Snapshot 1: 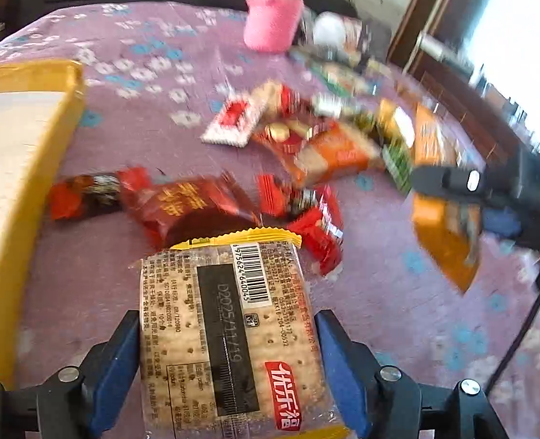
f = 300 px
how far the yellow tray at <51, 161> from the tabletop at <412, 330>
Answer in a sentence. The segment joining the yellow tray at <51, 161> and the tabletop at <412, 330> has a length of 25.6 centimetres.
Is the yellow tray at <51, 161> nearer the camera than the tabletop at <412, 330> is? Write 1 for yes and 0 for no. 1
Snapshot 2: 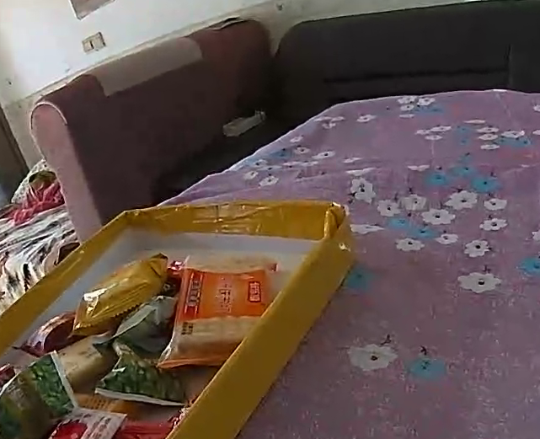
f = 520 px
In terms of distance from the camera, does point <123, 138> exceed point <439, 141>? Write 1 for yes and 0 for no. 1
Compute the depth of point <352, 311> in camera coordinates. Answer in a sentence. Point <352, 311> lies at roughly 32.0 centimetres from the camera.
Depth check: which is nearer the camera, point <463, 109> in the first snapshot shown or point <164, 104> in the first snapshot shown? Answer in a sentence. Between point <463, 109> in the first snapshot shown and point <164, 104> in the first snapshot shown, the one more in the foreground is point <164, 104> in the first snapshot shown.
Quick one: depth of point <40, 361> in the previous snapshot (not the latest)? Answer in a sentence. In camera coordinates, point <40, 361> in the previous snapshot (not the latest) has a depth of 9.4 centimetres.
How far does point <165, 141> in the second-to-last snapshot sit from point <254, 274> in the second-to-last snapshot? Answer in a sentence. As the crow flies, point <254, 274> in the second-to-last snapshot to point <165, 141> in the second-to-last snapshot is 14.6 centimetres.
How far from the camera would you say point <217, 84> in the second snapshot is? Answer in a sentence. Measured from the camera, point <217, 84> in the second snapshot is 178.6 centimetres away.
